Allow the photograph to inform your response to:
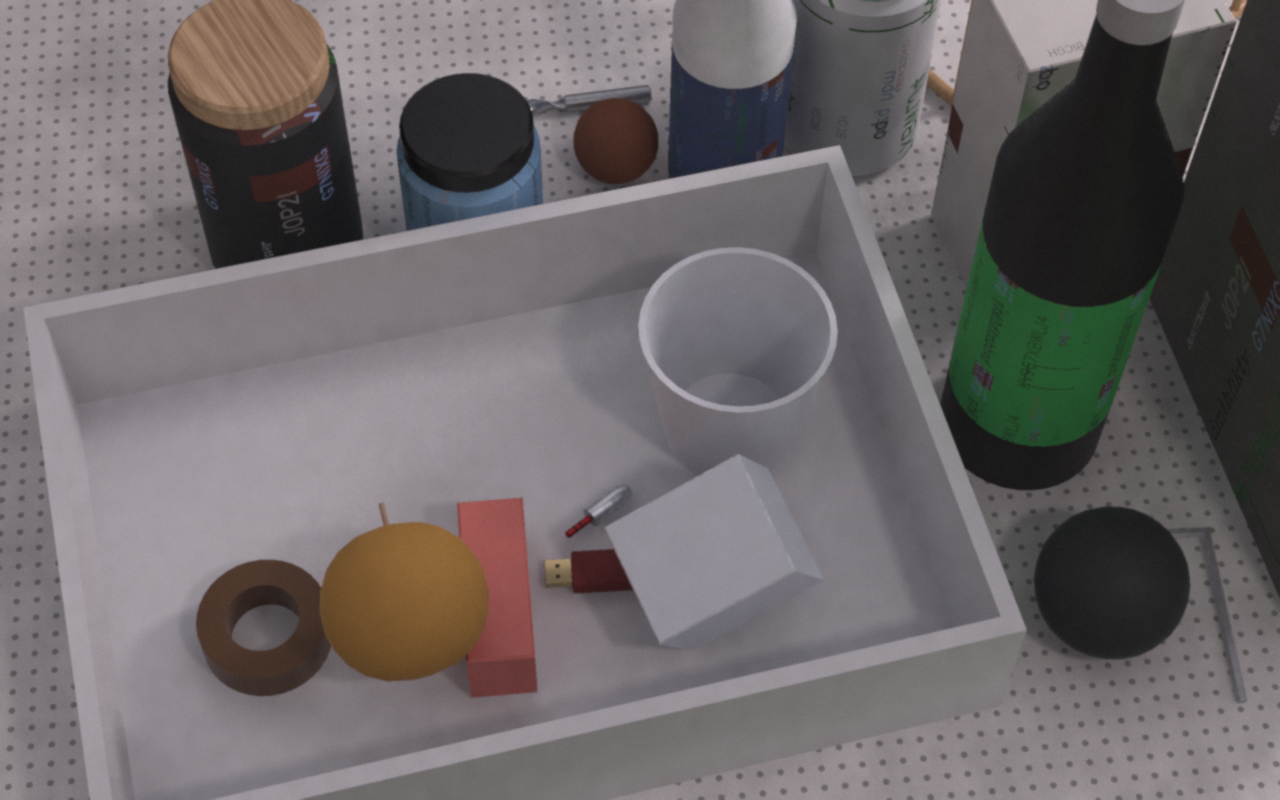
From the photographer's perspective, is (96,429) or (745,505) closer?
(745,505)

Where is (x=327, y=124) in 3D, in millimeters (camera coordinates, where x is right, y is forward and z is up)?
(-140, 1008, 123)

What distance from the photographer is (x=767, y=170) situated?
1048mm

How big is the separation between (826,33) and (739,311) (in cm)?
13.8

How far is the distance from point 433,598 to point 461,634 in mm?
21

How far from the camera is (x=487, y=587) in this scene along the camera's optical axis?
3.086 feet

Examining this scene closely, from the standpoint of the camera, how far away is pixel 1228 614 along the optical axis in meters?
1.009

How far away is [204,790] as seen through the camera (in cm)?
95.9

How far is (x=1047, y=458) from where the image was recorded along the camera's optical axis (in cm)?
102.1

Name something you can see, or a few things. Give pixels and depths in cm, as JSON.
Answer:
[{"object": "hex key", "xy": [1219, 605], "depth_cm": 100.9}]

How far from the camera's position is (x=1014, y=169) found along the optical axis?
895mm

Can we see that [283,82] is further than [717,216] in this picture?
No

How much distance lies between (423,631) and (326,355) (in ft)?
0.703

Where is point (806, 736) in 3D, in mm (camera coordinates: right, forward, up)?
(71, 959, -143)

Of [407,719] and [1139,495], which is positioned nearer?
[407,719]

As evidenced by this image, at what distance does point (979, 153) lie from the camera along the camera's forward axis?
103.8 centimetres

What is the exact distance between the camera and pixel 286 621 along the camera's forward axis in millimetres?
1002

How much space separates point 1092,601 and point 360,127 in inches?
17.76
